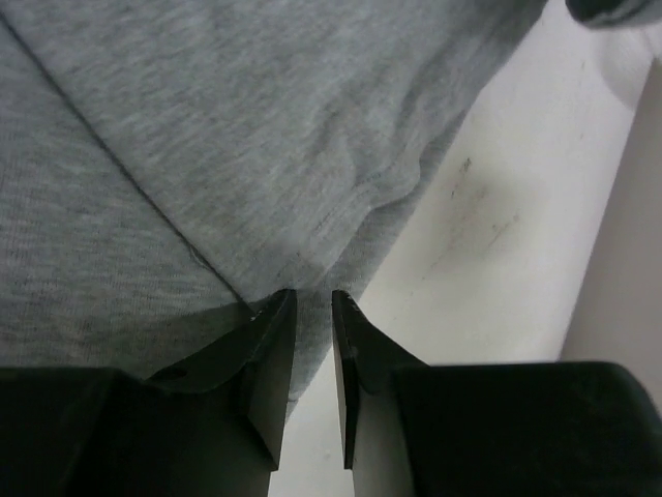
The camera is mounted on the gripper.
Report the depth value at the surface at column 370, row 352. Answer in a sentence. The depth of the surface at column 370, row 352 is 0.087m.
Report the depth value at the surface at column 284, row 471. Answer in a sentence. The depth of the surface at column 284, row 471 is 0.188m.
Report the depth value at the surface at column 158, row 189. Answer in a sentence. The depth of the surface at column 158, row 189 is 0.110m.
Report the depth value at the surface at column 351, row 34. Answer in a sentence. The depth of the surface at column 351, row 34 is 0.141m.
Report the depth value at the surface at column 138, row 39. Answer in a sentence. The depth of the surface at column 138, row 39 is 0.096m.
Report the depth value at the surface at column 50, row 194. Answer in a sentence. The depth of the surface at column 50, row 194 is 0.093m.
